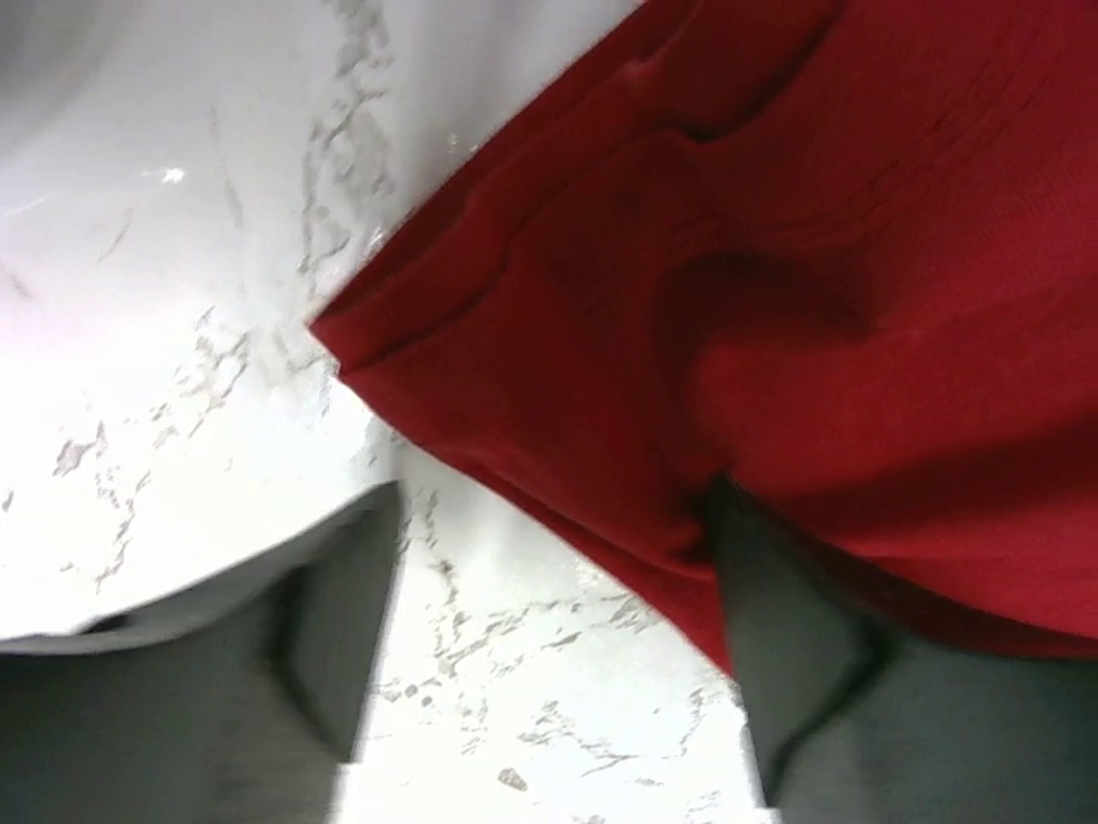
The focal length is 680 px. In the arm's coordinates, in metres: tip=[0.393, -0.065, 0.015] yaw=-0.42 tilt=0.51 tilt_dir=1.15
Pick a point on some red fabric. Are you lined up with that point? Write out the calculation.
Red fabric: at (779, 248)
Spot straight below the gripper: (551, 498)
Error right in the image ~ 0.042 m
Error up in the image ~ 0.056 m
Image right, in the arm's axes = (cos(yaw), sin(yaw)) = (cos(-0.42), sin(-0.42)) = (0.913, -0.408)
Image up, in the arm's axes = (-sin(yaw), cos(yaw)) = (0.408, 0.913)
Move = error right * image right + error up * image up = 0.042 * (0.913, -0.408) + 0.056 * (0.408, 0.913) = (0.061, 0.034) m
Target = tip + move = (0.393, -0.065) + (0.061, 0.034) = (0.454, -0.031) m
Distance to move = sqrt(0.061**2 + 0.034**2) = 0.070 m
Lined up (within 0.02 m)? 0.070 >= 0.02, so no
